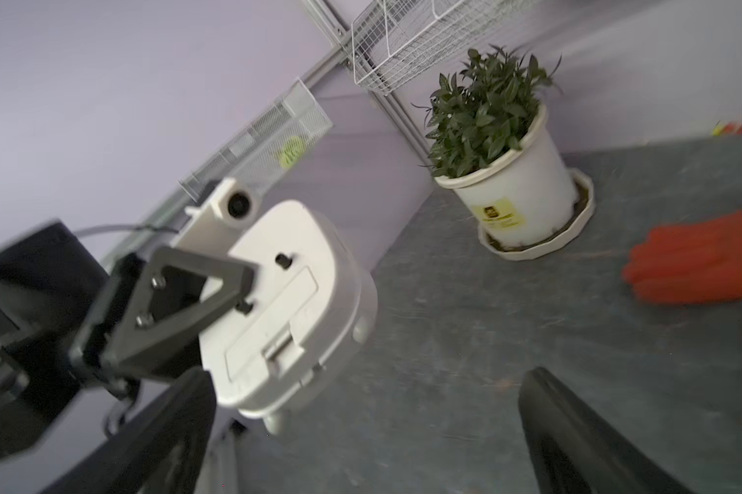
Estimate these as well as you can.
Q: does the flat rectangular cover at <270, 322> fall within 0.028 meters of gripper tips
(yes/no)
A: no
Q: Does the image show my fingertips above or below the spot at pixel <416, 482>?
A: above
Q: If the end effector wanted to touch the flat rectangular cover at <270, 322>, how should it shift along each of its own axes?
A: left: 0.043 meters, down: 0.023 meters, forward: 0.046 meters
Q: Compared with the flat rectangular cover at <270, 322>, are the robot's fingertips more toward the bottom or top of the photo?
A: bottom
